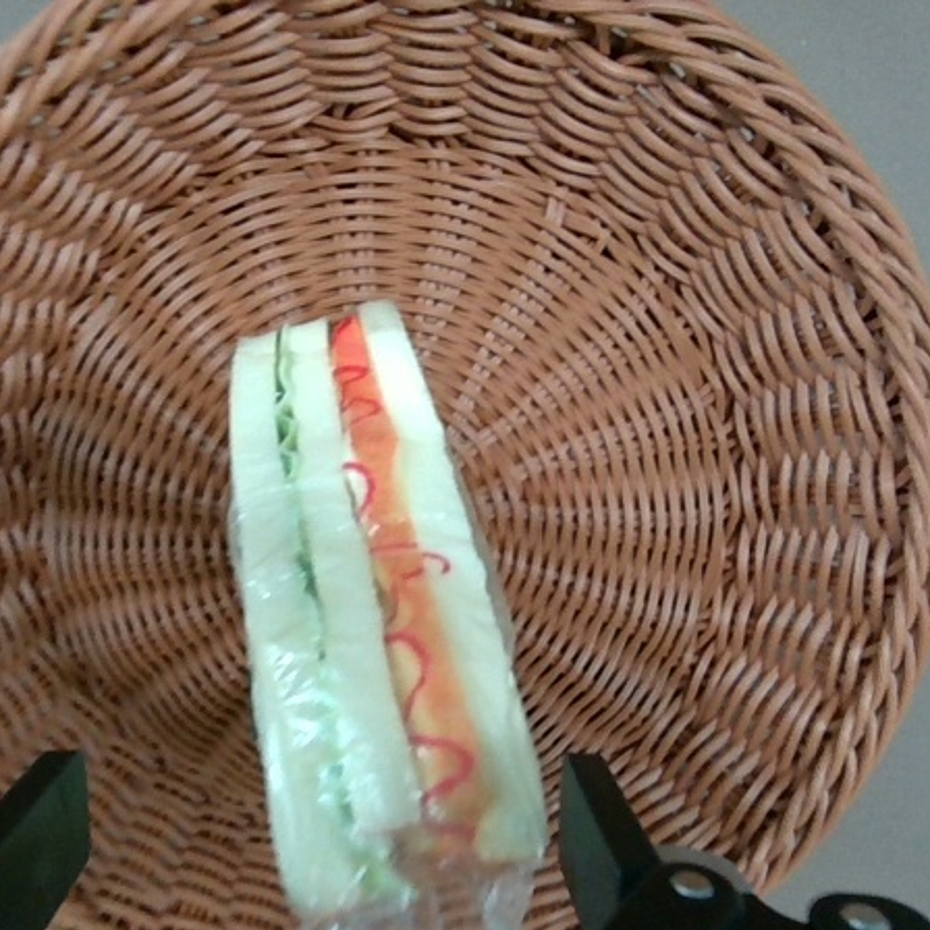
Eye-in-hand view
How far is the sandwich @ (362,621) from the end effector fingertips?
3.1 centimetres
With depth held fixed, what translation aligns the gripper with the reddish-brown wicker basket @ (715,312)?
Right 10.6 centimetres and up 9.6 centimetres
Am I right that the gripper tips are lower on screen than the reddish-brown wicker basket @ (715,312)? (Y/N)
Y
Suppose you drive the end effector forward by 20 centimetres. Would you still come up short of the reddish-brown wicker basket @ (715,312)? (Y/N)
N
